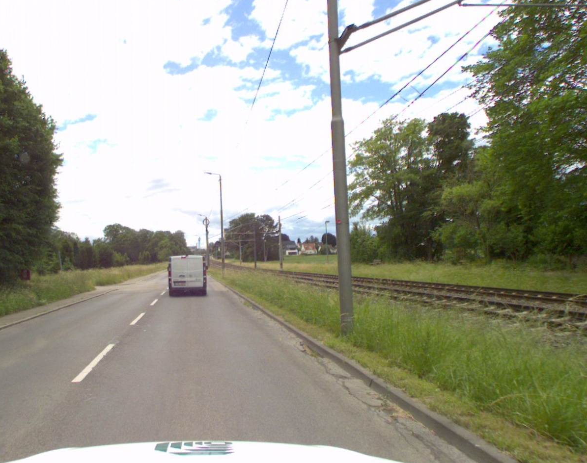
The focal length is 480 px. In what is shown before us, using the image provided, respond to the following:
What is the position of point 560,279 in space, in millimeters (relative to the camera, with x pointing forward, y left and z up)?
(23905, -11198, -2181)

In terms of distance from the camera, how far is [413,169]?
5120 cm

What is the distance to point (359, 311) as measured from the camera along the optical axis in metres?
8.78

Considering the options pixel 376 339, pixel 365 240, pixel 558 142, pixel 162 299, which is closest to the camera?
pixel 376 339

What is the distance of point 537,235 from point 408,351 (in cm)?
3453

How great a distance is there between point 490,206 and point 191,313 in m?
26.8

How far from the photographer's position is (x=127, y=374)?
6319mm

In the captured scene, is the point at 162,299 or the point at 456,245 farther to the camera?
the point at 456,245

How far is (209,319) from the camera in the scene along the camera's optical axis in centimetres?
1288

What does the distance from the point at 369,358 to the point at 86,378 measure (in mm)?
3942

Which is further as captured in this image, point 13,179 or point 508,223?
point 508,223

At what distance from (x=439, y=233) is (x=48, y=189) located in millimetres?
31985

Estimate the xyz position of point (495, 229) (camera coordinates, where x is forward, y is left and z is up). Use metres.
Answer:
(34.88, -12.54, -0.02)

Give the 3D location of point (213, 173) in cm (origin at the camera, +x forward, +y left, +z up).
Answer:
(4054, 706, 487)

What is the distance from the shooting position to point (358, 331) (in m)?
8.32

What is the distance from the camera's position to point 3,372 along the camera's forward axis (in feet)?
20.8

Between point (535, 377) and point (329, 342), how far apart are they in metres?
4.11

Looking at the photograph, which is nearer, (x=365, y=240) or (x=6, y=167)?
(x=6, y=167)

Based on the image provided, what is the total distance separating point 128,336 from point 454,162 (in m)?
46.9

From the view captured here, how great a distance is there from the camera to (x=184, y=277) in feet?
70.2

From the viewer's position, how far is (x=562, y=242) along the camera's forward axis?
115 ft

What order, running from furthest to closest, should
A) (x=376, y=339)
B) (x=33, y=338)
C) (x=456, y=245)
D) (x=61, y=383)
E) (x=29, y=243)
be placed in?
(x=456, y=245) → (x=29, y=243) → (x=33, y=338) → (x=376, y=339) → (x=61, y=383)

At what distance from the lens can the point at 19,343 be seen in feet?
30.3
